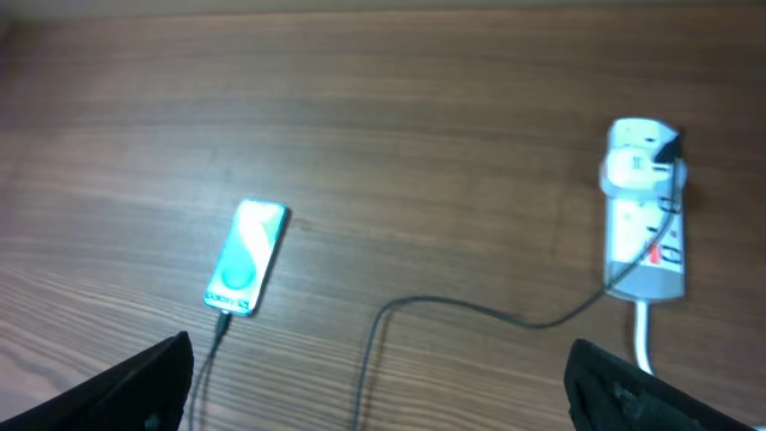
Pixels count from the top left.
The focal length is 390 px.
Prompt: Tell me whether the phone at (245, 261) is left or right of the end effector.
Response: left

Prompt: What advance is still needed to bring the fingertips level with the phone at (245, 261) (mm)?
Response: 345

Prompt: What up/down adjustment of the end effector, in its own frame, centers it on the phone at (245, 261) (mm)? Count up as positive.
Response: -185

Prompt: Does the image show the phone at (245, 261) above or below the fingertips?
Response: above

